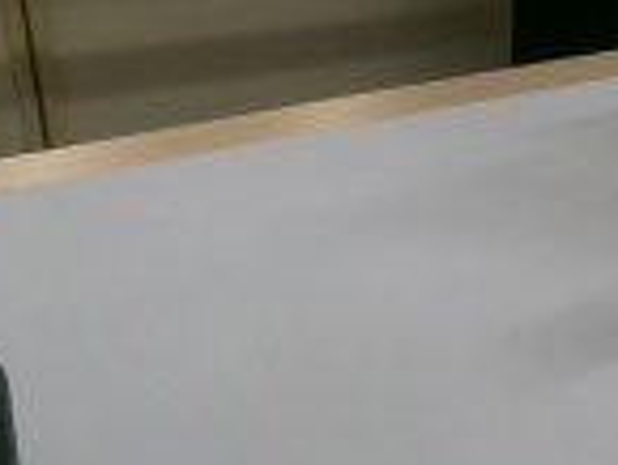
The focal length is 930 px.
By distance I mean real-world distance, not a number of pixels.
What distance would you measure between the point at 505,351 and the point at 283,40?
1.479 metres

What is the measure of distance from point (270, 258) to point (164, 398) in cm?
9.9

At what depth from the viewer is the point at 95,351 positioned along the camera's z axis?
1.041ft

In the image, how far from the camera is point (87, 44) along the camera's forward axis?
1.564 metres

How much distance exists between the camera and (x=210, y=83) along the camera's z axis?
5.571 feet

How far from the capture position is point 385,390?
29.6 cm

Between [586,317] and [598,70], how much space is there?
0.388 m

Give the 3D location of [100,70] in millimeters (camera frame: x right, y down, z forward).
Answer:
(-341, -262, 1591)

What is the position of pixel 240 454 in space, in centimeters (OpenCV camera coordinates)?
(-2.0, 6.5, 26.8)

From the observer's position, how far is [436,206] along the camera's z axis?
421 millimetres

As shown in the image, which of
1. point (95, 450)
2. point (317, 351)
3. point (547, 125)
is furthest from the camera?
point (547, 125)

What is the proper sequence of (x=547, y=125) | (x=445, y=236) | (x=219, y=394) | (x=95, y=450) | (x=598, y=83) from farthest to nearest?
1. (x=598, y=83)
2. (x=547, y=125)
3. (x=445, y=236)
4. (x=219, y=394)
5. (x=95, y=450)

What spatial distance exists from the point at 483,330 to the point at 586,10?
1.264 m

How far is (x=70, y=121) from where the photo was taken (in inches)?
62.74

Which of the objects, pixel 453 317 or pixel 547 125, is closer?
pixel 453 317

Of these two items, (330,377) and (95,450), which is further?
(330,377)

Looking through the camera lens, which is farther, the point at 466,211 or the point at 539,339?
the point at 466,211

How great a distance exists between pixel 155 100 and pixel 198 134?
1.130m

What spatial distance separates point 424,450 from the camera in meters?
0.267

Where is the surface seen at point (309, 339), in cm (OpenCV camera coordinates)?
(0.0, 3.8, 32.3)

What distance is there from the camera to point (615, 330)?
325mm

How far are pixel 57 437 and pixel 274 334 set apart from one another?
0.277ft

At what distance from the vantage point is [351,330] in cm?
32.8
